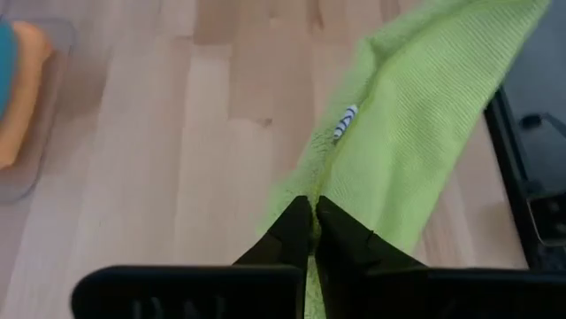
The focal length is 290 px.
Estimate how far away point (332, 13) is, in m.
0.36
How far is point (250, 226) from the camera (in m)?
0.27
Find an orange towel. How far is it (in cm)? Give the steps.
Position in the image: (34, 47)
Edges: (16, 158), (33, 26)
Size in the image = √((33 − 16)² + (158 − 26)²) = 133 px
Real size ≈ 14.4 cm
Distance = focal length × real size / size in the image = 290 × 14.4 / 133 = 31.4 cm
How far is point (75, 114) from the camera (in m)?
0.31
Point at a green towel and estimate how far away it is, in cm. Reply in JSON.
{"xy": [425, 75], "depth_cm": 17.4}
